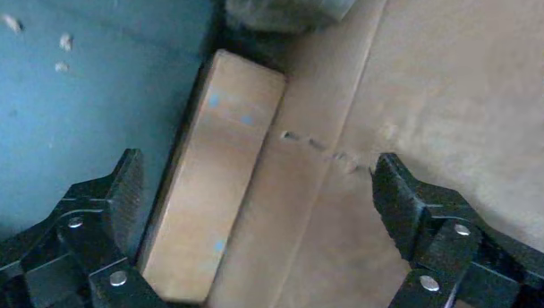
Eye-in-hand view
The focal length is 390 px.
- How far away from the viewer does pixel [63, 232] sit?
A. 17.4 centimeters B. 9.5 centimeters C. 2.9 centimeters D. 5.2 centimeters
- B
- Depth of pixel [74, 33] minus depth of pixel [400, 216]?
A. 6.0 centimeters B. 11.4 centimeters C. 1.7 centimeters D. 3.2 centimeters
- B
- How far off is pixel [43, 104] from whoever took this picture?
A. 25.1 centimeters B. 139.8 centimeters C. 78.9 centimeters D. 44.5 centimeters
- A
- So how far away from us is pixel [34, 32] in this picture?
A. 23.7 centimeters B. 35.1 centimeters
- A
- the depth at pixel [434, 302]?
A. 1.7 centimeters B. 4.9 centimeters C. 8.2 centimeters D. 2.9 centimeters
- C
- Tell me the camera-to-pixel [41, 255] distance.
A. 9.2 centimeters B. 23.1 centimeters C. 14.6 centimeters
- A
